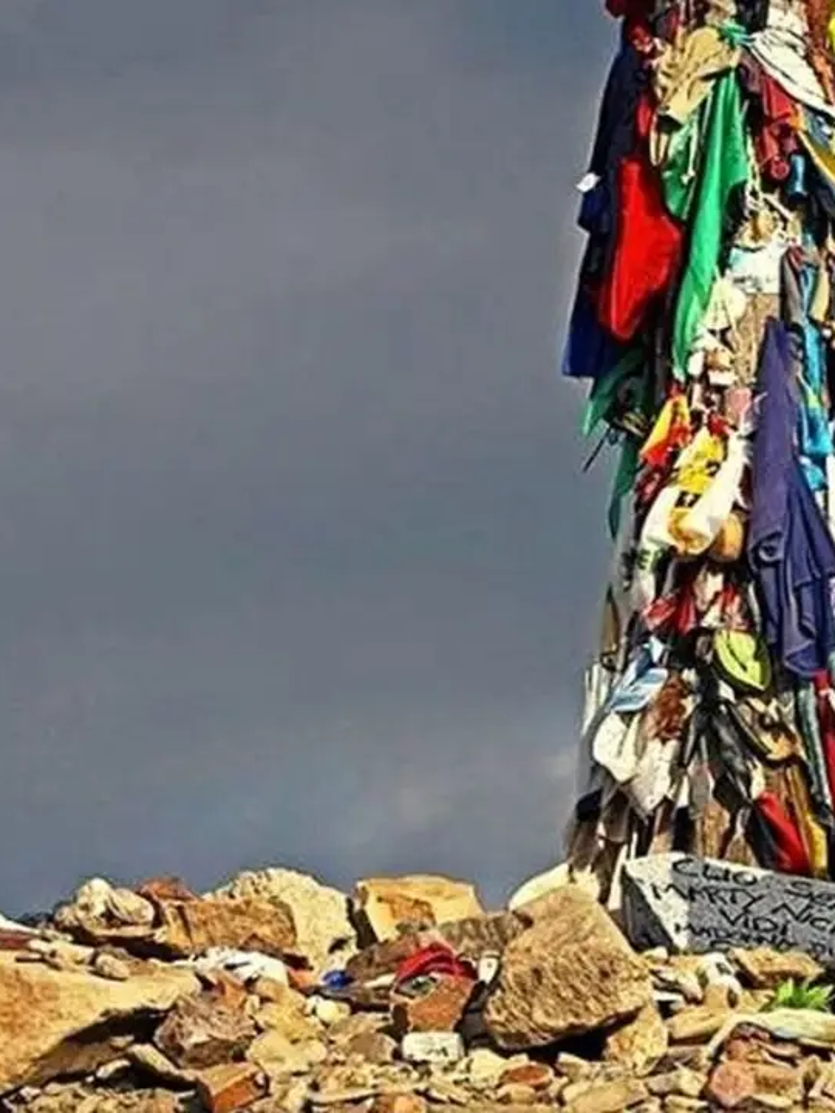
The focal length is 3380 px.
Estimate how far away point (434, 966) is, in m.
10.43
